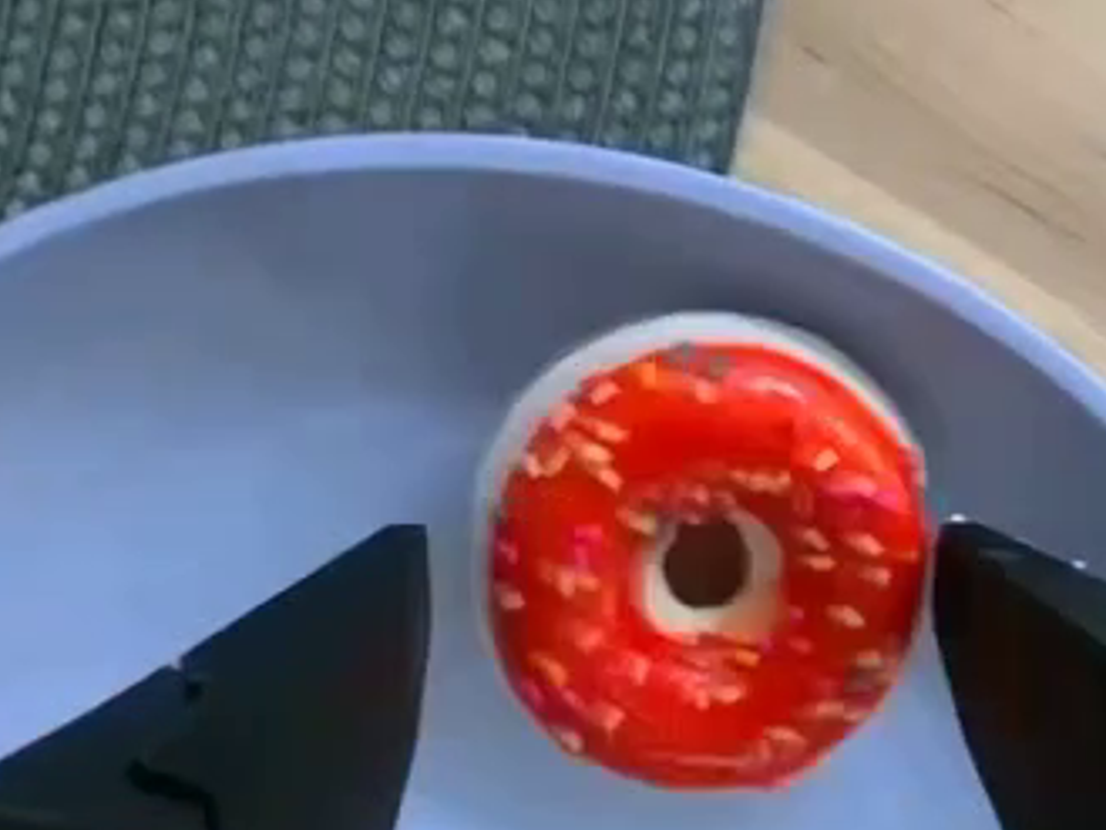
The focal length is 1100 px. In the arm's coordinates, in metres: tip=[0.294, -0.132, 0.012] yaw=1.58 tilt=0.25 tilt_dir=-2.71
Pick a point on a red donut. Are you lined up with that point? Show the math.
Red donut: pixel (707, 556)
Going straight down, the gripper lands at: (690, 566)
Offset right in the picture ≈ 0.002 m
Offset up in the picture ≈ 0.003 m
Picture right, in the arm's axes = (cos(yaw), sin(yaw)) = (cos(1.58), sin(1.58)) = (-0.009, 1.000)
Picture up, in the arm's axes = (-sin(yaw), cos(yaw)) = (-1.000, -0.009)
Move = offset right * picture right + offset up * picture up = 0.002 * (-0.009, 1.000) + 0.003 * (-1.000, -0.009) = (-0.003, 0.002) m
Target = tip + move = (0.294, -0.132) + (-0.003, 0.002) = (0.291, -0.130) m
Distance to move = sqrt((-0.003)^2 + 0.002^2) = 0.004 m
Lined up (within 0.02 m)? 0.004 < 0.02, so yes
